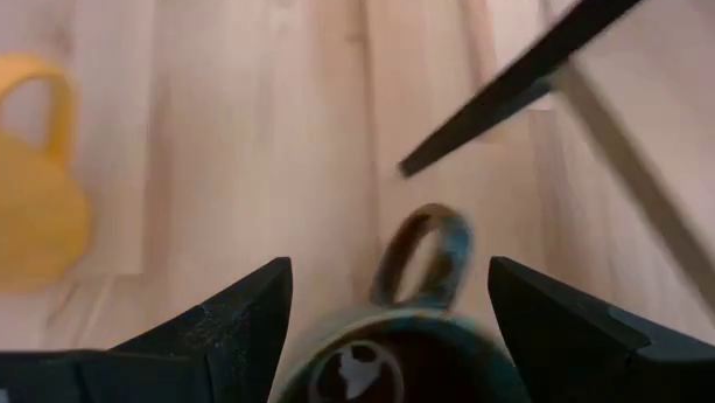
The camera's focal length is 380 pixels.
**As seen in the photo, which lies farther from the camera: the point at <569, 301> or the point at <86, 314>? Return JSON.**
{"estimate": "point at <86, 314>"}

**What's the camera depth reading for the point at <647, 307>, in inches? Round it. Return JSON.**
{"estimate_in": 10}

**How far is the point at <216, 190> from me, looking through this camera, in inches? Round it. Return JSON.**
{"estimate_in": 9}

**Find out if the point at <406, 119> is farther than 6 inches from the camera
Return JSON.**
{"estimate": true}

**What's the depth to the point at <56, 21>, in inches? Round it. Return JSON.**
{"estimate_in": 9}

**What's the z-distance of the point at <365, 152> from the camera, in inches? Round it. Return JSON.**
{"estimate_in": 10}

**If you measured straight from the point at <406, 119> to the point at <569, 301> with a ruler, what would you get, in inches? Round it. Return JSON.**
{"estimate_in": 8}

